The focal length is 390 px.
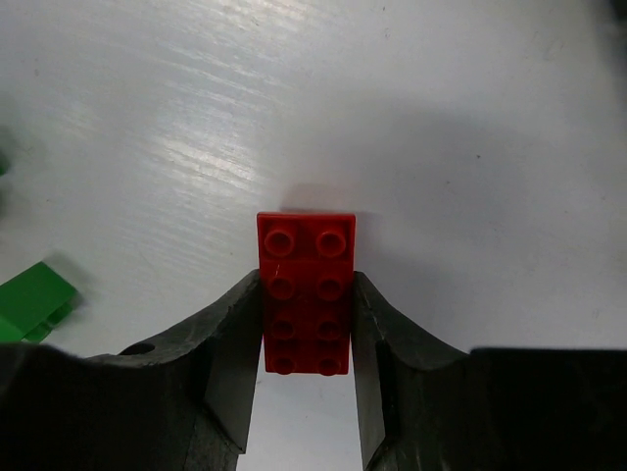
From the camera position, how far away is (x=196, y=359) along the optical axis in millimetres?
69

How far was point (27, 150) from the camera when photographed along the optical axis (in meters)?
0.141

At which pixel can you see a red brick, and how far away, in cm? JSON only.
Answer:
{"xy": [305, 294], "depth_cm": 13.5}

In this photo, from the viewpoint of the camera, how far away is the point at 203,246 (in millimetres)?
153

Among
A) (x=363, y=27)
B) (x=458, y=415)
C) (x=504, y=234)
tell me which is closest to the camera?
(x=458, y=415)

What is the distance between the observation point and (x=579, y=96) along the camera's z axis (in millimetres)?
129

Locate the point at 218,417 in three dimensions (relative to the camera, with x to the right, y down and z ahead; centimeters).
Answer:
(-2.2, 3.9, 8.2)

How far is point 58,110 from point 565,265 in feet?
0.655

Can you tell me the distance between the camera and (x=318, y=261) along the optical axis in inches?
5.14

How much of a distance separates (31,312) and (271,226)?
0.099 m

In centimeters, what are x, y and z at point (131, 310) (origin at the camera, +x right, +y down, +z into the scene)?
(-8.2, 3.3, 16.5)

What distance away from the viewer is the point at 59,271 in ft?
0.521

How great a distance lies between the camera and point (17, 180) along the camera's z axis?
145 millimetres

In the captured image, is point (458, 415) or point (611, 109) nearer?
point (458, 415)

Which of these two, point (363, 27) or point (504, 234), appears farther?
point (504, 234)

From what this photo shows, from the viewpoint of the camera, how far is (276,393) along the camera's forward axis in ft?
0.588

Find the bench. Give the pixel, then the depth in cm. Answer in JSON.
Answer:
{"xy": [441, 119], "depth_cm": 13.3}

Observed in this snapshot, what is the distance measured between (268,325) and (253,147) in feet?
0.210

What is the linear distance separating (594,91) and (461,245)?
0.068m
